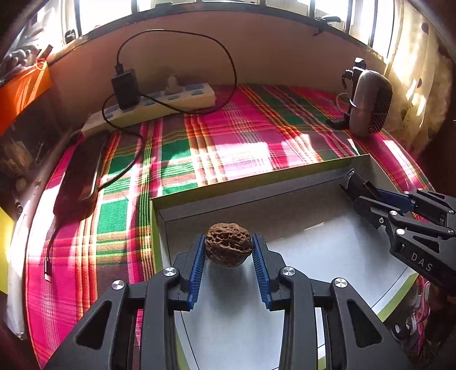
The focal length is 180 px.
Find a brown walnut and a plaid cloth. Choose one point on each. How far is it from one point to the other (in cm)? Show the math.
Brown walnut: at (228, 242), depth: about 10.6 cm
Plaid cloth: at (268, 129), depth: about 24.0 cm
Difference in the image plane: about 13.7 cm
Depth difference = 24.0 - 10.6 = 13.4 cm
Straight-line distance = sqrt(difference in the image plane^2 + depth difference^2) = sqrt(13.7^2 + 13.4^2) = 19.2 cm
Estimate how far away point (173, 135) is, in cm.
22.7
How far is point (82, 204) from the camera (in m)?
0.15
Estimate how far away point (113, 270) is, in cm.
11.8
